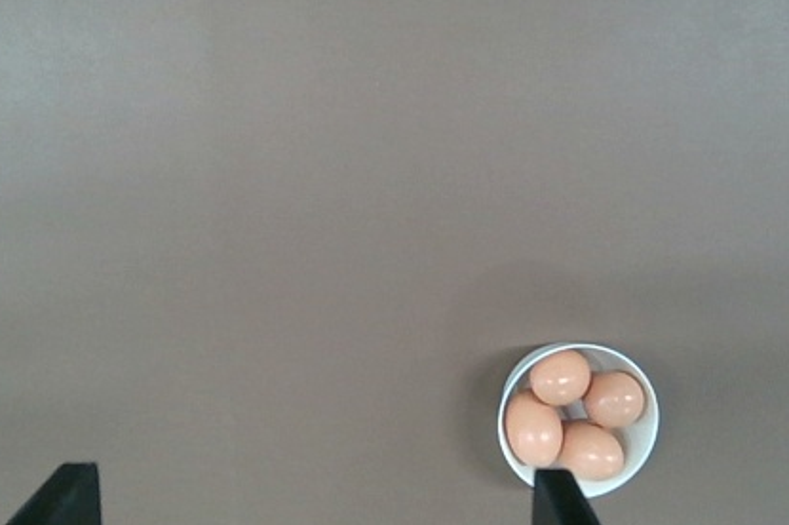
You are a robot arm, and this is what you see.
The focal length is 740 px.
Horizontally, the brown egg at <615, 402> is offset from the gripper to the right.
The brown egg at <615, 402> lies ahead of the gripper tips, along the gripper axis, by thirty-six centimetres.
